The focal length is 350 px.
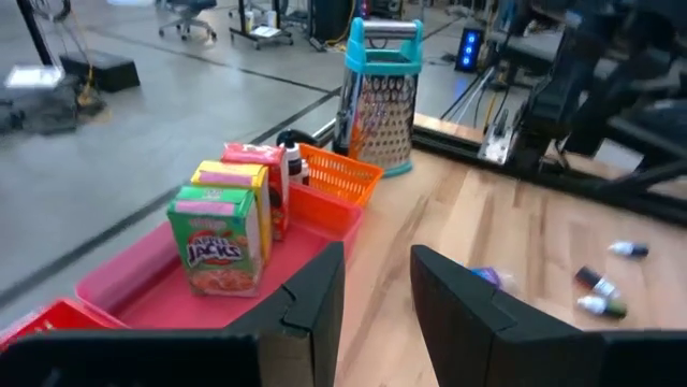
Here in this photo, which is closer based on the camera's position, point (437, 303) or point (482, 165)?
point (437, 303)

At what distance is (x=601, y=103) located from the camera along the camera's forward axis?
0.805 meters

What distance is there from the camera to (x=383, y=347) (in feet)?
1.185

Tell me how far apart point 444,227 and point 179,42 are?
4.472 meters

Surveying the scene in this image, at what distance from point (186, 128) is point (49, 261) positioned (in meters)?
1.256

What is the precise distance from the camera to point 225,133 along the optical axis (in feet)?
7.964

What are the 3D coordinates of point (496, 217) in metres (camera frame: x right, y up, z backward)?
(0.238, -0.033, -0.551)

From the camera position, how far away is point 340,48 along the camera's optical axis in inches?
169.84

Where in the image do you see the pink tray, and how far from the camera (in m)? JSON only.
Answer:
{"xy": [150, 296], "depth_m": 0.384}

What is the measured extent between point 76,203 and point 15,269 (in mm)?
426

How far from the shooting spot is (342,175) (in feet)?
1.838

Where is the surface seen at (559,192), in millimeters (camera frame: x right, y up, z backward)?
(385, 8, -622)

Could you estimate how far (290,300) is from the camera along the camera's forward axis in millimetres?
69

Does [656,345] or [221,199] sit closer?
[656,345]

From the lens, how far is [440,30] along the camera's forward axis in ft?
17.106

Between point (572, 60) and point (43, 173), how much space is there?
8.170ft

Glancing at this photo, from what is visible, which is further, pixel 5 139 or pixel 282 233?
pixel 5 139

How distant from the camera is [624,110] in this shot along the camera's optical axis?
0.781m
